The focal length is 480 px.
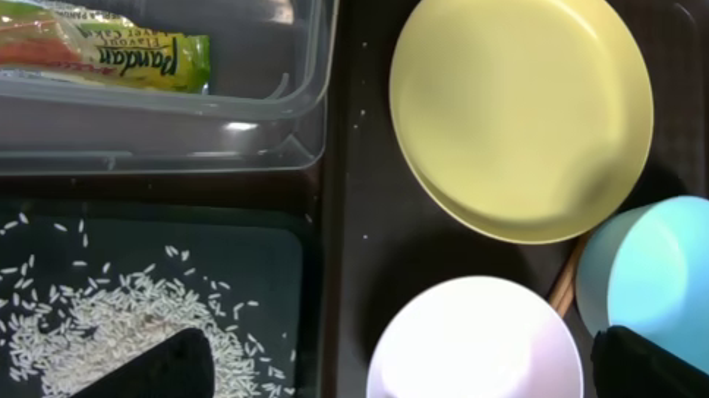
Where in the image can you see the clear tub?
(295, 68)

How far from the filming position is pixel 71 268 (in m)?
0.275

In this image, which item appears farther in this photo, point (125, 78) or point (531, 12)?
point (531, 12)

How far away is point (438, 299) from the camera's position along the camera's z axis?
28.1 centimetres

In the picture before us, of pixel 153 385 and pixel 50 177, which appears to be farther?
pixel 50 177

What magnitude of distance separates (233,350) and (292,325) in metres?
0.035

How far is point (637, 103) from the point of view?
30.9cm

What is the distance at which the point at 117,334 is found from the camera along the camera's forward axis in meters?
0.274

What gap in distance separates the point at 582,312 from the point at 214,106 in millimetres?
257

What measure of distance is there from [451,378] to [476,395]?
0.021 m

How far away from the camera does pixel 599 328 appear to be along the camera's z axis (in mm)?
283

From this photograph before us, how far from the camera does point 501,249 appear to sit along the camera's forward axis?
0.309 metres

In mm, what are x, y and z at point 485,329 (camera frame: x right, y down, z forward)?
(84, 83, 298)

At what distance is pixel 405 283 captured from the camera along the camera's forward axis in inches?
11.80

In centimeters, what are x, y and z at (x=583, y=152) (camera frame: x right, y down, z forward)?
(16.1, -3.2, 31.8)

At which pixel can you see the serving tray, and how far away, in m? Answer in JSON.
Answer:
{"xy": [368, 214], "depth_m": 0.299}

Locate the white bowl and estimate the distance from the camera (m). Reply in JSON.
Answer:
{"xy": [473, 368], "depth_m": 0.298}

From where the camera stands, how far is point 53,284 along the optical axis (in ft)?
0.897

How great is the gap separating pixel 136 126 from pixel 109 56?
4.1 centimetres
